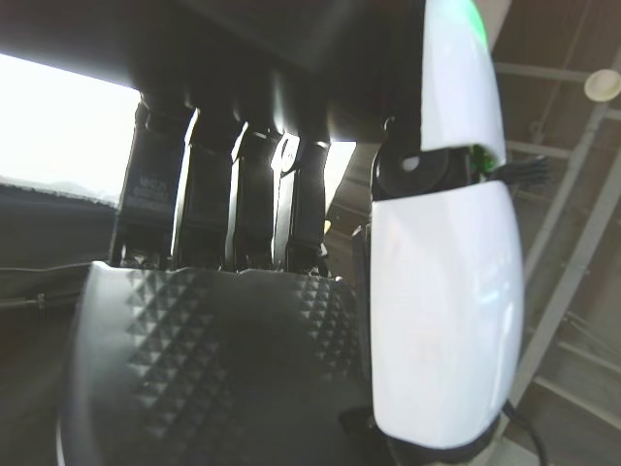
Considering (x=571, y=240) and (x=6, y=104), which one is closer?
(x=6, y=104)

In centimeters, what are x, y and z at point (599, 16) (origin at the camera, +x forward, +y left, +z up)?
(188.0, -170.6, 146.7)

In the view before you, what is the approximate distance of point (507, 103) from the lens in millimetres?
2055

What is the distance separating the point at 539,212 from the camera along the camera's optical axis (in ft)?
6.79

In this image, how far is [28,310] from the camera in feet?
1.56

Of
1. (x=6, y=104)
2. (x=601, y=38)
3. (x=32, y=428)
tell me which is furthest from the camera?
(x=601, y=38)

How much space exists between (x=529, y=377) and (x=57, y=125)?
7.815 ft

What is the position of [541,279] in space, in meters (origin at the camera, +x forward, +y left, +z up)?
(1.981, -1.373, -0.146)

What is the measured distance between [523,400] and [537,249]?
3.571ft

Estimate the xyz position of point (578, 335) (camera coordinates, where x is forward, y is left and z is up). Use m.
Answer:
(1.974, -1.614, -0.499)

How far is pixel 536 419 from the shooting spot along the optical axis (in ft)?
6.93

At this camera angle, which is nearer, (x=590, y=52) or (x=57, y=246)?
(x=57, y=246)

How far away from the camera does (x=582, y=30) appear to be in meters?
1.91

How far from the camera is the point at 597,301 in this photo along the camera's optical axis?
1.91 m

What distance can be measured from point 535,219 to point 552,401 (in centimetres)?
119.2

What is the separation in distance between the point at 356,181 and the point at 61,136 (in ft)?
6.66

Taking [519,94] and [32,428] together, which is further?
[519,94]

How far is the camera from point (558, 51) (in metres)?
1.97

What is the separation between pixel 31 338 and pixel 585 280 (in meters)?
2.52

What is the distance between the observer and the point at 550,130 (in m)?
1.97

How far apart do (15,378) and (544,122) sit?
2591mm

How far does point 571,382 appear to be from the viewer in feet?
6.57

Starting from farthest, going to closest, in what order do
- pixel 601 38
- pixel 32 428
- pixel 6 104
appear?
pixel 601 38, pixel 32 428, pixel 6 104
